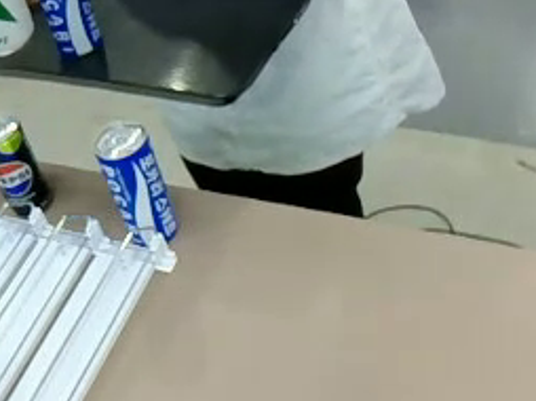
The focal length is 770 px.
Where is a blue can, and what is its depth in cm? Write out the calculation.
Pixel: (129, 169)
Edges: (114, 123), (152, 230)
Apparent size = sqrt((152 - 114)^2 + (230 - 123)^2) = 114 px
True size ≈ 11.2 cm
Depth = focal length * true size / apparent size = 770 * 11.2 / 114 = 75.6 cm
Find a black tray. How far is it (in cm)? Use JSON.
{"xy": [197, 22], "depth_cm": 81.3}
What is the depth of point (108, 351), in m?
0.70
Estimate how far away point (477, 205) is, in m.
1.79
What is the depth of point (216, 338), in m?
0.68
